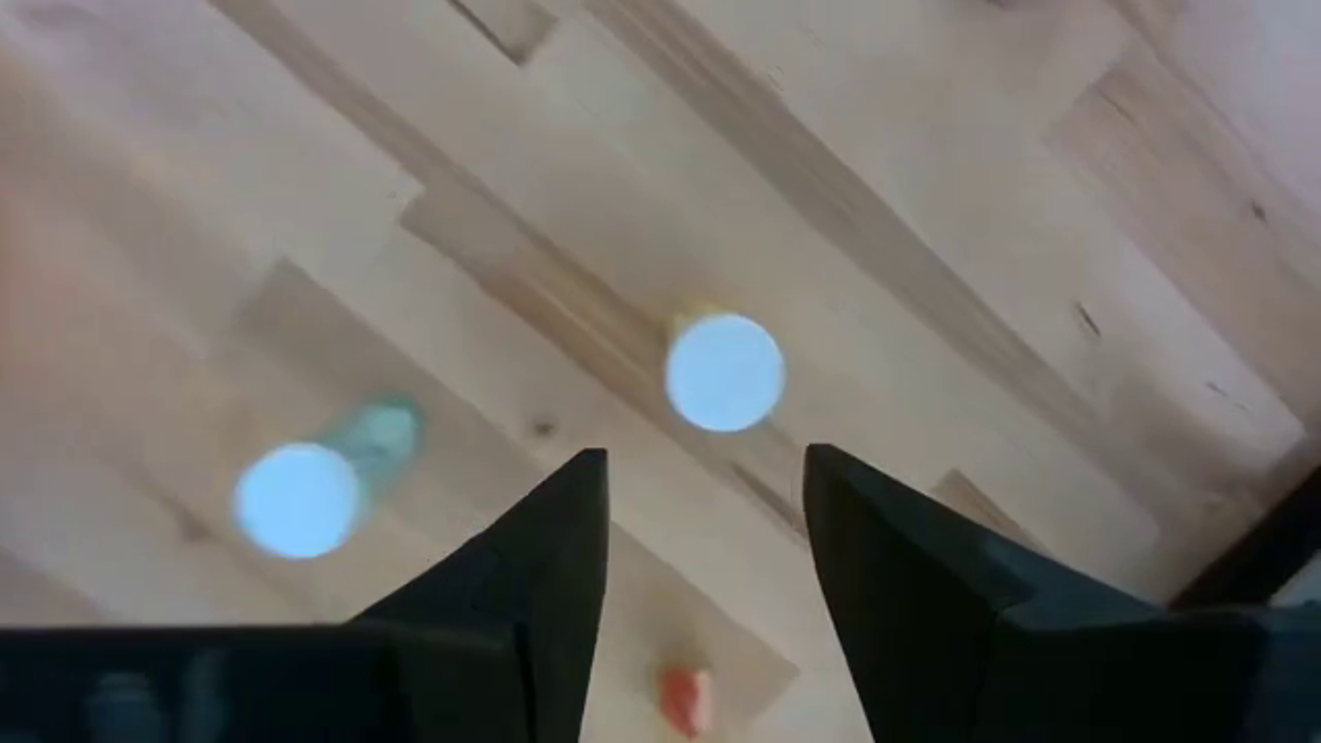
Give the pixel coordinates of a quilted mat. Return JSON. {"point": null}
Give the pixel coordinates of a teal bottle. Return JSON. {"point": [302, 500]}
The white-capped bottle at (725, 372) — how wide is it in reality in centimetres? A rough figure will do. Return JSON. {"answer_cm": 3}
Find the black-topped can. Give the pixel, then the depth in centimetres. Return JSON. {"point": null, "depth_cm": null}
